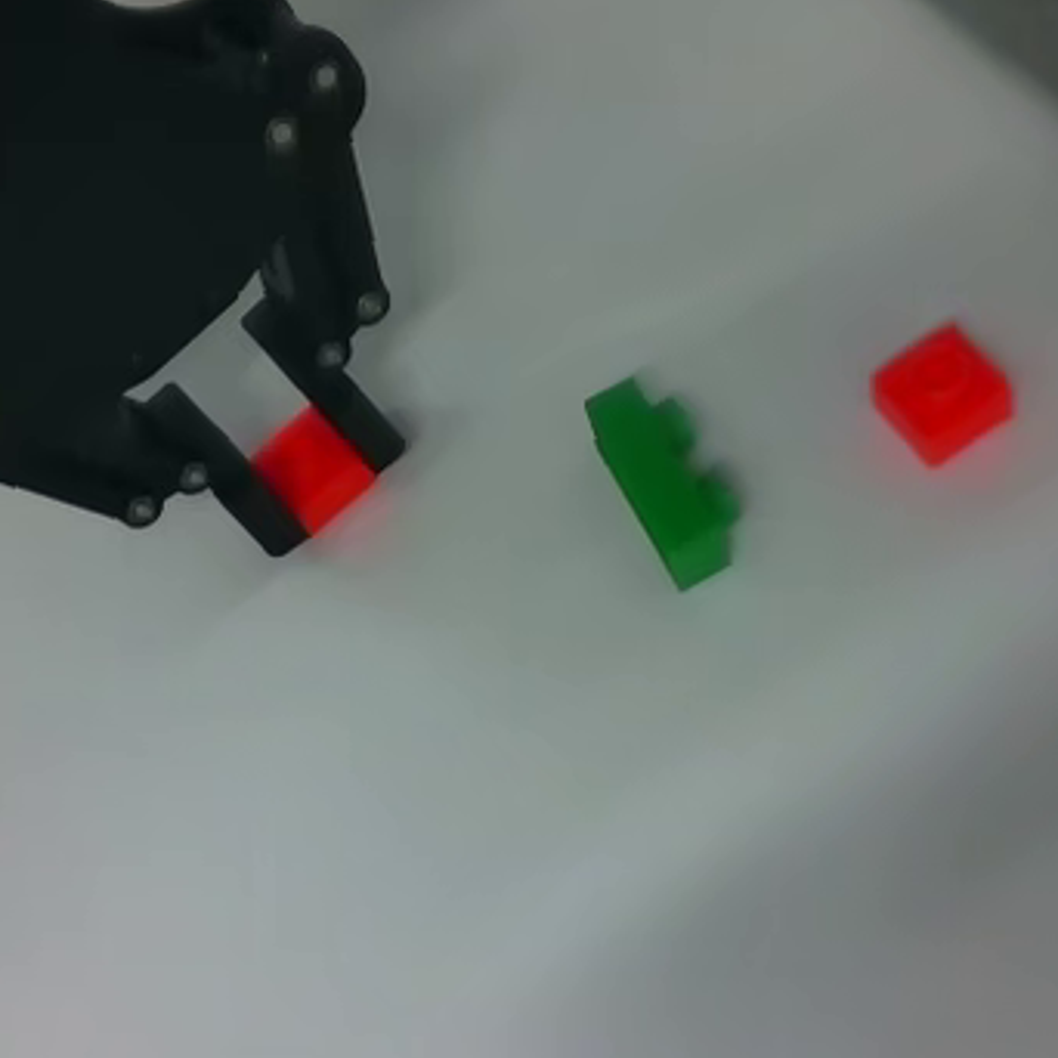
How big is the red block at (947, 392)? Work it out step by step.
Actual size ≈ 1.7 cm
Endpoints: (897, 428), (990, 363)
Size in the image = √((990 − 897)² + (428 − 363)²) = 113 px
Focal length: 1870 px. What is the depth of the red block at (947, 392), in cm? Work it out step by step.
Distance = focal length × actual size / size in the image = 1870 × 1.7 / 113 = 28.1 cm
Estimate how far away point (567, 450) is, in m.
0.32
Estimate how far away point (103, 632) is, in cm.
33.3
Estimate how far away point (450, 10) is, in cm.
36.3
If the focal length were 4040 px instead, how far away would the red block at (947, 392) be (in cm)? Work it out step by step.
Distance = focal length × actual size / size in the image = 4040 × 1.7 / 113 = 60.8 cm
